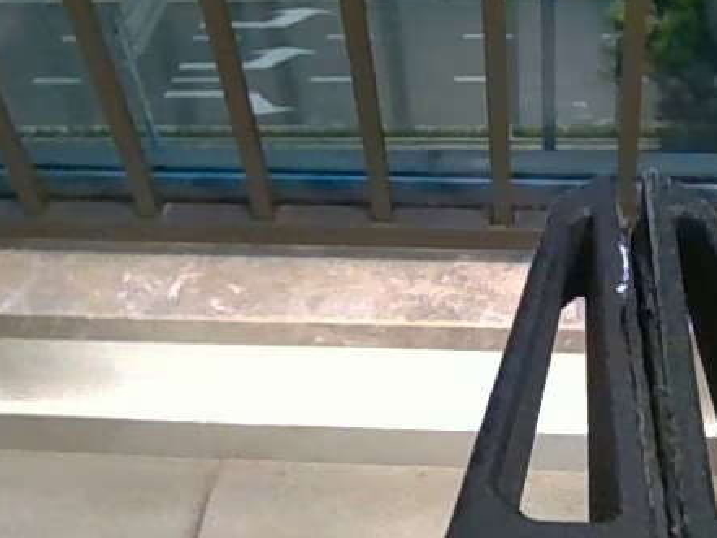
how far away is point (x=156, y=199) from the camera in this shot

117.9cm.

Estimate the distance from the camera to point (x=244, y=109).

106.7cm.

Is it point (x=581, y=64) or point (x=204, y=174) that's closer to the camera?

Point (x=581, y=64).

Let me know the depth of point (x=441, y=95).

104.7cm.

